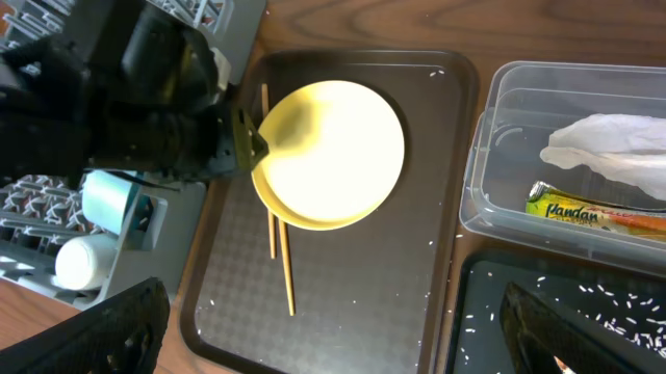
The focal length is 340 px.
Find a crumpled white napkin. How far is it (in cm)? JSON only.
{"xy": [609, 151], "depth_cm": 30.0}
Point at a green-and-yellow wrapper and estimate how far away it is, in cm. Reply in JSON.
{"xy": [594, 212], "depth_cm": 30.7}
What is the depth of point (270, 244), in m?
0.411
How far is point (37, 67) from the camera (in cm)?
21.5
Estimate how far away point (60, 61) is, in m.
0.204
